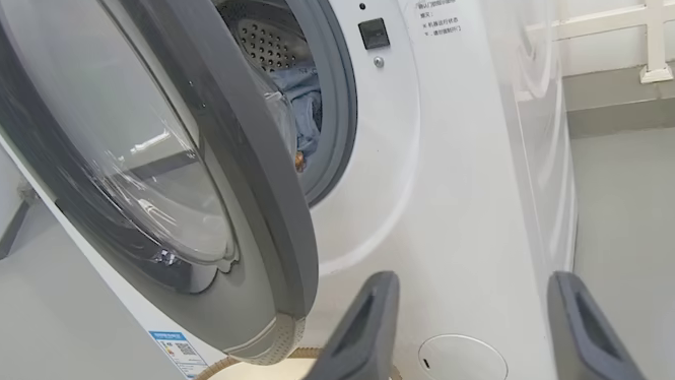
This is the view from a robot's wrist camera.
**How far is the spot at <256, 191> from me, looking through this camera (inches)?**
10.6

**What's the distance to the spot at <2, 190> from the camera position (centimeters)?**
173.0

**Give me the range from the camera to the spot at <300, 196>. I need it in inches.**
11.2

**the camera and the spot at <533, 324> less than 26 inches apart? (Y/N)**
Y

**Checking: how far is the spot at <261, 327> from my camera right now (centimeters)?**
36.1

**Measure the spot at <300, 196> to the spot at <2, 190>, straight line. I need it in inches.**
68.5

